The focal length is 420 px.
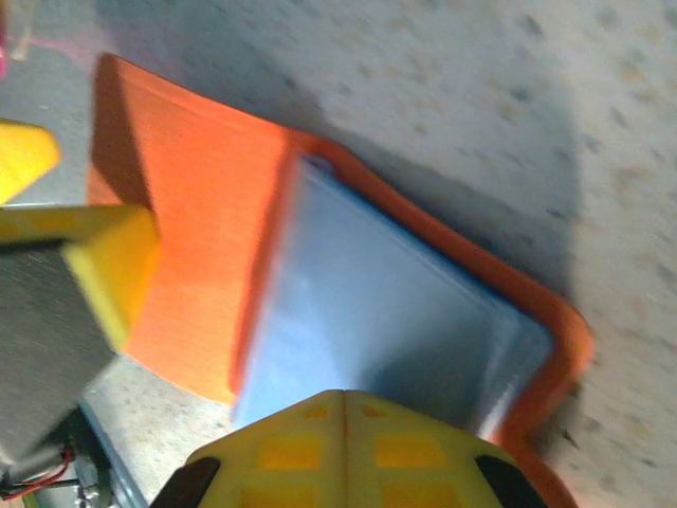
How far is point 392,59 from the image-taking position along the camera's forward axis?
0.089 meters

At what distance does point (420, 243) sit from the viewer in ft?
0.282

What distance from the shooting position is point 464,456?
62 millimetres

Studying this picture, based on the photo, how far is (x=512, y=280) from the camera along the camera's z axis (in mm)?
77

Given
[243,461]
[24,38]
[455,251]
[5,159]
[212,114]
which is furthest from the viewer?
[24,38]

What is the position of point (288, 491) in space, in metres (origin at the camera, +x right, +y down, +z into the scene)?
(-0.007, 0.033, 0.058)

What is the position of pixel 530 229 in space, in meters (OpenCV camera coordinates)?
(0.035, -0.005, 0.075)

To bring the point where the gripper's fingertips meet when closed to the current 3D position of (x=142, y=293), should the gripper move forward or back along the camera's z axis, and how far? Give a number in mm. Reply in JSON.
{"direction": "forward", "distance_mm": 22}

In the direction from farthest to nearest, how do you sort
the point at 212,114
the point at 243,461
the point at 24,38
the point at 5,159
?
1. the point at 24,38
2. the point at 5,159
3. the point at 212,114
4. the point at 243,461

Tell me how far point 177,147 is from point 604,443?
4.83 inches

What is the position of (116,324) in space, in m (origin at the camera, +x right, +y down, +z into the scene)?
(-0.056, 0.017, 0.103)

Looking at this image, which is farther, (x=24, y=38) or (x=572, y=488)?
(x=24, y=38)

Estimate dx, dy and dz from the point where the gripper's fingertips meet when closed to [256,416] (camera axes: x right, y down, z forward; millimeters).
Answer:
(-28, 15, 37)

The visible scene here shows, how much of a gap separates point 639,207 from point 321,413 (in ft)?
0.211

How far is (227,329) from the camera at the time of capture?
0.134m

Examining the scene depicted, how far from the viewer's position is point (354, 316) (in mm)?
97

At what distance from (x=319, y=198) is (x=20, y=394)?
0.266ft

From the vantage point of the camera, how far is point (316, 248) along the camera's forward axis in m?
0.102

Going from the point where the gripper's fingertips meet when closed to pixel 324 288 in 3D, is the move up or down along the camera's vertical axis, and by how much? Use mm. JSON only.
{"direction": "up", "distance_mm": 27}

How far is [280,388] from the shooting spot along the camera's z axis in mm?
120

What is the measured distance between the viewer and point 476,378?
80mm

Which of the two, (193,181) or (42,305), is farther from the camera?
(193,181)

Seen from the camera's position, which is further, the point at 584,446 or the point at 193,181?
the point at 193,181

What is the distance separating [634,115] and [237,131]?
0.088 m

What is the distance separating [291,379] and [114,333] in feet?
0.155

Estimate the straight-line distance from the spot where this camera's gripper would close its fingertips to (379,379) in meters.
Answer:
0.010
